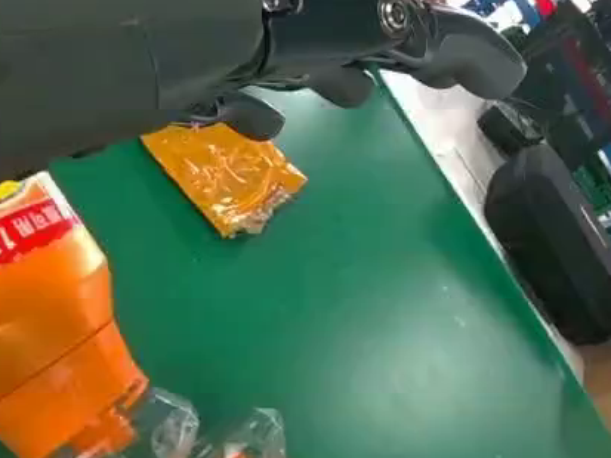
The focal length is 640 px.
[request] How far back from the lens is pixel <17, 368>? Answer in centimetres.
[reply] Maybe 20.2 cm.
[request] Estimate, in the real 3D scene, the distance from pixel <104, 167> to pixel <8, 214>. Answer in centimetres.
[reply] approx 14.6 cm
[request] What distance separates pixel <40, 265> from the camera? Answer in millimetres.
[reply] About 211 mm from the camera.
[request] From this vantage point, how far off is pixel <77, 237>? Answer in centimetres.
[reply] About 23.0 cm.
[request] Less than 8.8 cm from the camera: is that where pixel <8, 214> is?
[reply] No.
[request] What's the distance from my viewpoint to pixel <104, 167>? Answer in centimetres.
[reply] 35.7 cm, roughly.
